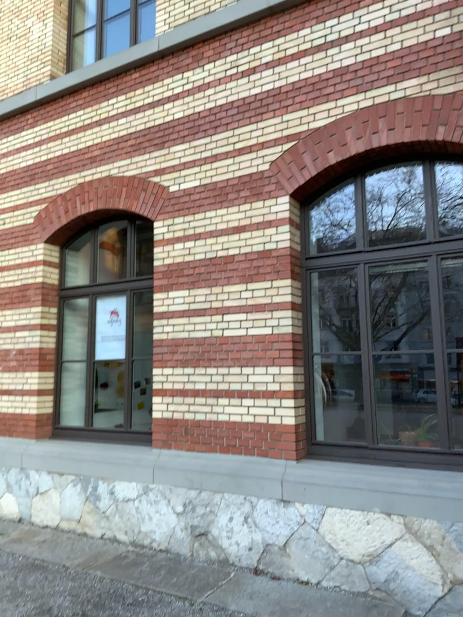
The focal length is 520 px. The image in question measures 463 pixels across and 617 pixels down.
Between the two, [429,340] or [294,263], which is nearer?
[429,340]

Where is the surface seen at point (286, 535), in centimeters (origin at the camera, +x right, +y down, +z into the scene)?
(46, 190, 420)

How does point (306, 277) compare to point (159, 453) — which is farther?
point (159, 453)

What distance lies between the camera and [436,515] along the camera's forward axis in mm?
3670

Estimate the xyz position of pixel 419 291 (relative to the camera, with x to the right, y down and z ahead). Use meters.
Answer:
(1.57, -0.08, 4.27)

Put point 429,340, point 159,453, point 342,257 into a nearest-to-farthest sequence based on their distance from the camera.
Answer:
point 429,340 → point 342,257 → point 159,453

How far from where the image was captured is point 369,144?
438 centimetres

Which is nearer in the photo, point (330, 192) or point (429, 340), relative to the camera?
point (429, 340)

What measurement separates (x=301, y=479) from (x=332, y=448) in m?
0.43

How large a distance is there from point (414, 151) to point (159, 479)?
3725mm

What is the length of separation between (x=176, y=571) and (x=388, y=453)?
198cm

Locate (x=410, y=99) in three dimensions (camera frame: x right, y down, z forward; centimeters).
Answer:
(147, -166, 422)

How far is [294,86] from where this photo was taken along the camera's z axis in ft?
15.9

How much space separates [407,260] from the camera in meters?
4.30

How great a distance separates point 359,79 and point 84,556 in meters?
4.74

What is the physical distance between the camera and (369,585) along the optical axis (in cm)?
384

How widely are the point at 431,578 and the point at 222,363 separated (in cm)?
235

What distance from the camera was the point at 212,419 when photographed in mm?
4809

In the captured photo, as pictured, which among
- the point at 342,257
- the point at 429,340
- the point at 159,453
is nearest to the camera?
the point at 429,340

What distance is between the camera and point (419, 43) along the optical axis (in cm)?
423

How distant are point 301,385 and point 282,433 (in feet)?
1.47

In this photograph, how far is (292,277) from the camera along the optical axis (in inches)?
180

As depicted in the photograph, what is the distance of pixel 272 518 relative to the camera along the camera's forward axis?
14.0ft
